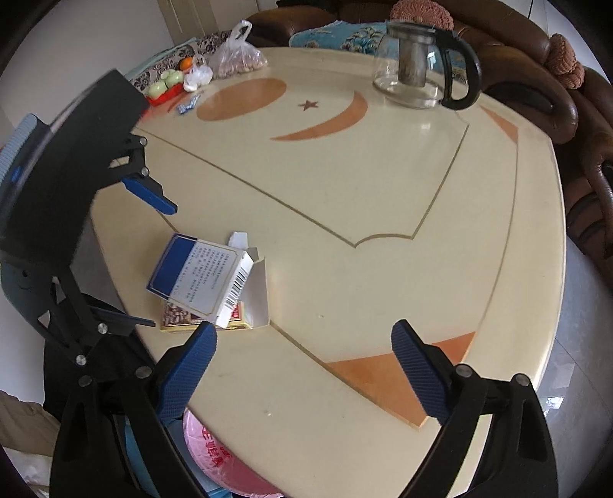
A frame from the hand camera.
Please report the distance between the lens and the spot at column 357, row 420. (in mm) Leave out the unit.
148
Please report the distance between the lens and the round cream table at column 383, row 215. (in mm) Leave out the unit.
222
Please report the distance between the lens and the spot at column 420, row 177. (in mm) Leave out the unit.
238
Please report the distance between the lens and the spot at column 322, row 372. (in mm) Leave out the unit.
170
